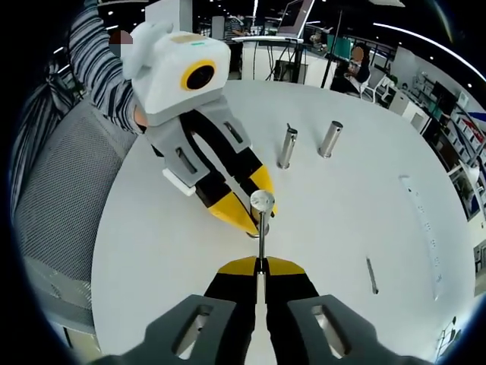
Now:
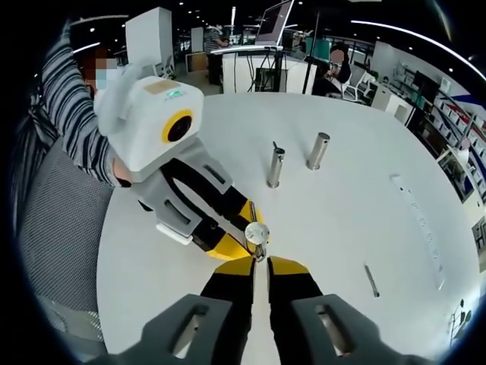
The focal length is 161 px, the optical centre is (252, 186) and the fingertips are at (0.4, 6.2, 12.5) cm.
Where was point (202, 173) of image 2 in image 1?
[220, 129]
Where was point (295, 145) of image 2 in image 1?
[308, 134]
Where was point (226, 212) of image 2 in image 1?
[237, 174]
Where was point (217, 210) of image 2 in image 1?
[228, 169]
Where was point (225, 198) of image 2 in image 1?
[239, 158]
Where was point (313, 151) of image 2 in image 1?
[326, 139]
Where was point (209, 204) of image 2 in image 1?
[222, 161]
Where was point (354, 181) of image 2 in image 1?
[363, 174]
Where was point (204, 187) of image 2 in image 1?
[220, 143]
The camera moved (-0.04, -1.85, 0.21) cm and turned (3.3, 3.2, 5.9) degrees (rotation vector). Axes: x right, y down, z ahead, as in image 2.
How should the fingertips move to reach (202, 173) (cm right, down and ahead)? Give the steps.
Match in image 1: (220, 129)
Lens distortion: too large to triangulate
Depth ≈ 14.4 cm
Right of the camera ≈ -4.7 cm
Down from the camera ≈ -1.2 cm
Offset = (right, down, depth) − fingertips = (-4.7, -1.2, 14.4) − (0.4, 6.2, 12.5) = (-5.1, -7.4, 1.9) cm
Is that point where the fingertips would close? no
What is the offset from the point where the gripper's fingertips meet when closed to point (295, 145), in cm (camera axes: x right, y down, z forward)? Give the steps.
Match in image 1: (308, 134)
Lens distortion: small
Without the rotation = (308, 134) rotated by (-3.3, -3.2, -5.9) degrees = (292, 140)
Shift in y = 140 − 145 = -5 px, too small to triangulate
Depth ≈ 30.2 cm
Right of the camera ≈ 8.5 cm
Down from the camera ≈ -8.0 cm
Offset = (right, down, depth) − fingertips = (8.5, -8.0, 30.2) − (0.4, 6.2, 12.5) = (8.1, -14.2, 17.7) cm
Is that point where the fingertips would close? no
